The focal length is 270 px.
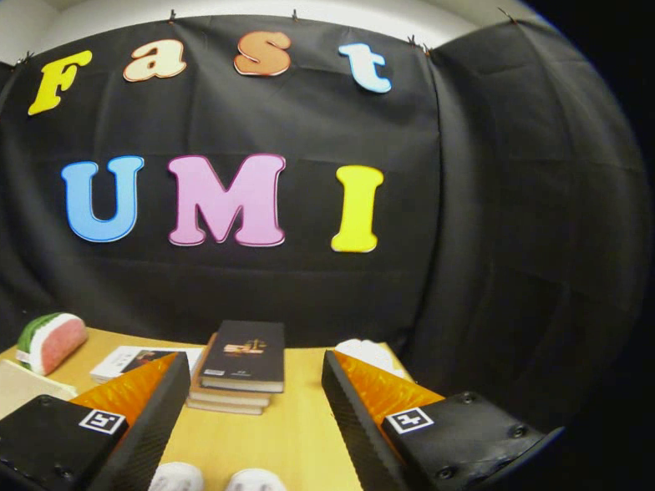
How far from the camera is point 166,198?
700 millimetres

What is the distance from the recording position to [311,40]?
69.9 centimetres

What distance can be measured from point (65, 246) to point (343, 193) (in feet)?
3.19

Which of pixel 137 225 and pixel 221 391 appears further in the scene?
pixel 137 225

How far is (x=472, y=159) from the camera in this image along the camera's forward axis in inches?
32.78

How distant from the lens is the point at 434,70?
830 millimetres

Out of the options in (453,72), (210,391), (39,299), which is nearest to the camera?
(210,391)

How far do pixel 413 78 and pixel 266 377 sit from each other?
1172 mm

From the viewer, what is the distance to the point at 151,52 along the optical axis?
1.827ft

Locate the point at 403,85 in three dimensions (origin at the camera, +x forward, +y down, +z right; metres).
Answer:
(0.826, -0.661, 0.322)

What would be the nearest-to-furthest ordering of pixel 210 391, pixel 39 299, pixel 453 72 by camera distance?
pixel 210 391 < pixel 39 299 < pixel 453 72

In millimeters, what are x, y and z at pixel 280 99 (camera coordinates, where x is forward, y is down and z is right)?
(729, -518, -119)

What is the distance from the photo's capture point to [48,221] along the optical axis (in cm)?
56.2

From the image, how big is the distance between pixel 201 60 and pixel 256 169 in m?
0.48

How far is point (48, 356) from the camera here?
342 millimetres

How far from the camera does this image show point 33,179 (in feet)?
1.66

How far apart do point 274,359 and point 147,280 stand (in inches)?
21.21

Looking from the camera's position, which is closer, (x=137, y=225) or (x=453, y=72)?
(x=137, y=225)

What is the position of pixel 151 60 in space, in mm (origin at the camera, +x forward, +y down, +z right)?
(566, -729, -531)

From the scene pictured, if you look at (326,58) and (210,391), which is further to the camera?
(326,58)

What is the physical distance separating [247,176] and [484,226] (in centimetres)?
79.3

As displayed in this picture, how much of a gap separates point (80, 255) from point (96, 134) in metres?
0.48

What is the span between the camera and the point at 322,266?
0.88 meters
